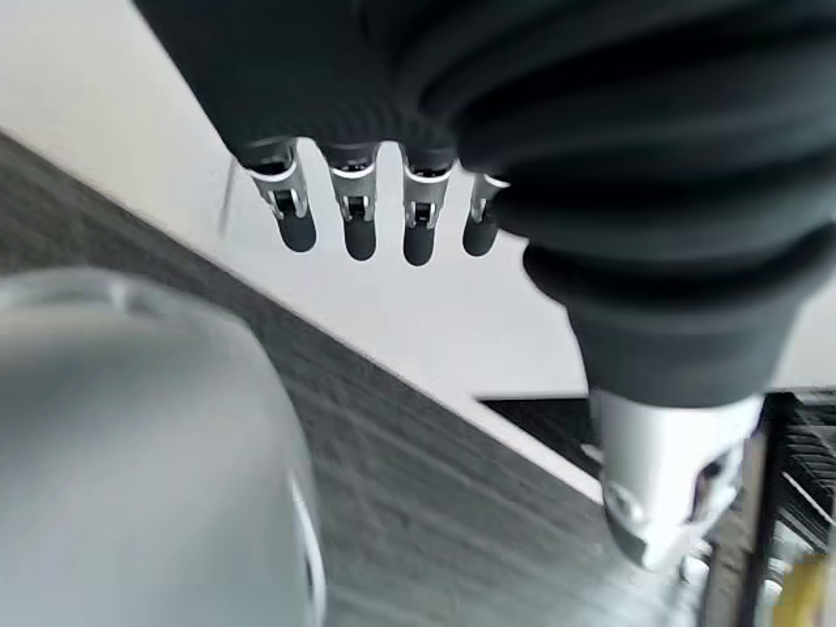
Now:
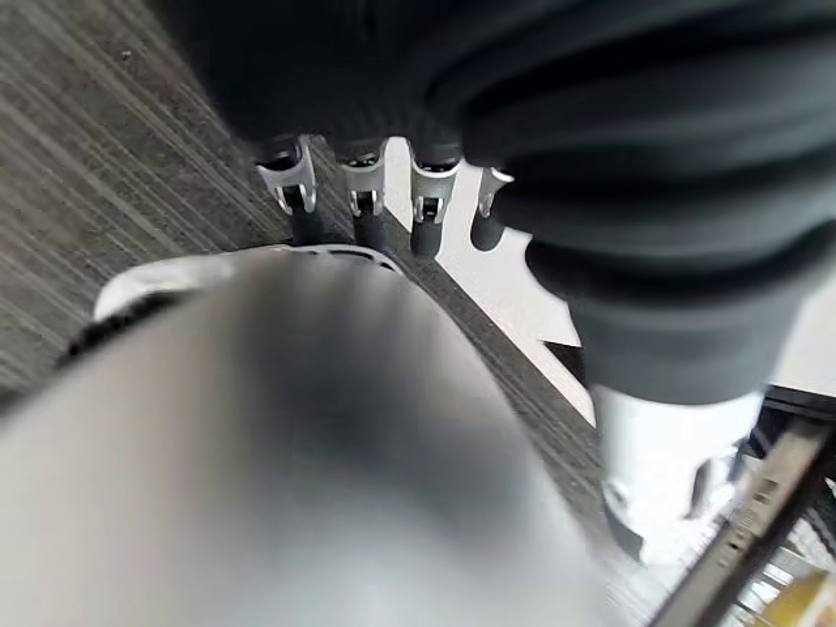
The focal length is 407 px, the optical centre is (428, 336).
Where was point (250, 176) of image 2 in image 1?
hidden
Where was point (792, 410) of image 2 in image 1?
hidden
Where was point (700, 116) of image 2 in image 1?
on the gripper
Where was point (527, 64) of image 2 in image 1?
on the gripper
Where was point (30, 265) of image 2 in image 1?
out of view
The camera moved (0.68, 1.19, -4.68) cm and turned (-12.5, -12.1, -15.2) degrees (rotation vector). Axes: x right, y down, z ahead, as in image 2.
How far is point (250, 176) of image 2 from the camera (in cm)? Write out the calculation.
Match in image 1: hidden, so can't triangulate
Depth by eye ≈ 61.5 cm
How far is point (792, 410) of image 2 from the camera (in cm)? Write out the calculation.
Match in image 1: hidden, so can't triangulate
Depth by eye ≈ 33.3 cm
